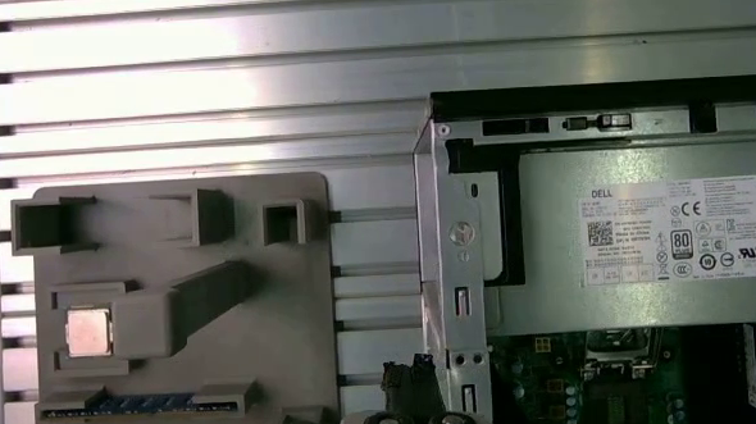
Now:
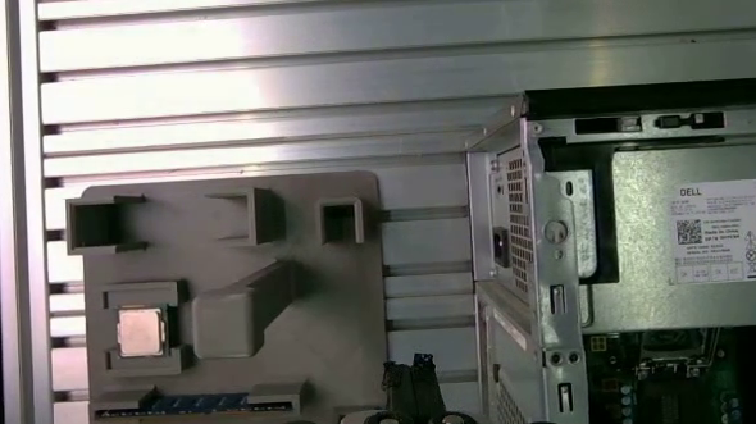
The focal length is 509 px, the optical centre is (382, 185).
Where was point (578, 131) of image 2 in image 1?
[485, 133]
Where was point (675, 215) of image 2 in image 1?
[586, 217]
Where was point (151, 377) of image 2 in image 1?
[100, 377]
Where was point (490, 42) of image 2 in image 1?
[440, 44]
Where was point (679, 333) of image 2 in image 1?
[624, 334]
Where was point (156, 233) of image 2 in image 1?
[108, 234]
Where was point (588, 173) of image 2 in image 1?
[494, 175]
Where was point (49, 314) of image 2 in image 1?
[0, 315]
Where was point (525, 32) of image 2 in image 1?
[475, 34]
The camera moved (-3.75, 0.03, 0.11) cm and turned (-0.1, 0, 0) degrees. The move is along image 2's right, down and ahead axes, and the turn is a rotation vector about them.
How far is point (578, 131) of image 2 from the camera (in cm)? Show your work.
Same point in image 1: (485, 133)
Lens distortion: small
Without the rotation = (485, 133) rotated by (0.1, 0, 0) degrees = (485, 132)
Disparity in x = 485 − 578 = -93 px
Pixels from centre = 485 − 382 = 103 px
Depth = (focal length × move right − pixels from centre × move ahead) / disparity = (509 × (-3.75) − 103 × 0.11) / (-93) = (-1908.75 − 11.33) / (-93) = -1920.08 / (-93) = 20.6 cm
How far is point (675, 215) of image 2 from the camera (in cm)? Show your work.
Same point in image 1: (586, 217)
Lens distortion: small
Without the rotation = (586, 217) rotated by (0.1, 0, 0) degrees = (586, 216)
Disparity in x = 586 − 675 = -89 px
Pixels from centre = 586 − 382 = 204 px
Depth = (focal length × move right − pixels from centre × move ahead) / disparity = (509 × (-3.75) − 204 × 0.11) / (-89) = (-1908.75 − 22.44) / (-89) = -1931.19 / (-89) = 21.7 cm
